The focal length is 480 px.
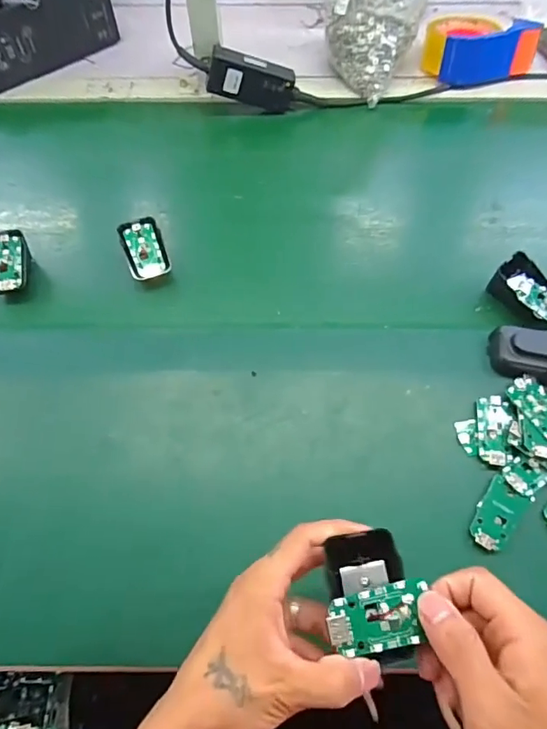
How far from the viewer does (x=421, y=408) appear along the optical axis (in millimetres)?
453

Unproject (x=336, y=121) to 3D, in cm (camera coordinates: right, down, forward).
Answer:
(9.4, -36.1, 70.5)

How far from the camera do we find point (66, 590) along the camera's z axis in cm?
38.9

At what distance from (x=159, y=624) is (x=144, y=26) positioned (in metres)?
0.86

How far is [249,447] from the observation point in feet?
1.40

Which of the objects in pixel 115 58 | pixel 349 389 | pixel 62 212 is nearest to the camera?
pixel 349 389

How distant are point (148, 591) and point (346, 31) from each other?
0.73 m

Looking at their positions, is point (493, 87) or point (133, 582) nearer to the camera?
point (133, 582)

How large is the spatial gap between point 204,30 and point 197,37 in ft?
0.04

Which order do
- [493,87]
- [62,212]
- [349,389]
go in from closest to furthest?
[349,389] → [62,212] → [493,87]

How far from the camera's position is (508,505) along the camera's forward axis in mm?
404

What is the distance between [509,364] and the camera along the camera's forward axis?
45.3 cm

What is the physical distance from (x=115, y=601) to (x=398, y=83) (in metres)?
0.76

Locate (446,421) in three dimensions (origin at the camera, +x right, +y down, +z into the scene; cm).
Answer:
(16.2, 5.3, 44.5)

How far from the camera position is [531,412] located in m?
0.43

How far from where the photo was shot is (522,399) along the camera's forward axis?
43.9cm

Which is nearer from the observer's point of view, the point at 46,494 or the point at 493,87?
the point at 46,494

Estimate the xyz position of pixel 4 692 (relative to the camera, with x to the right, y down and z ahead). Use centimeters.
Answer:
(-25.1, 30.5, 44.2)

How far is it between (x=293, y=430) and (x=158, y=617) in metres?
0.19

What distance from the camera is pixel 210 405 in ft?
1.46

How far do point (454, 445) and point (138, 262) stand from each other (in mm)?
370

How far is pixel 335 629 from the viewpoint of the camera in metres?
0.26

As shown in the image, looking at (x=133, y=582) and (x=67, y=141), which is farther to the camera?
(x=67, y=141)
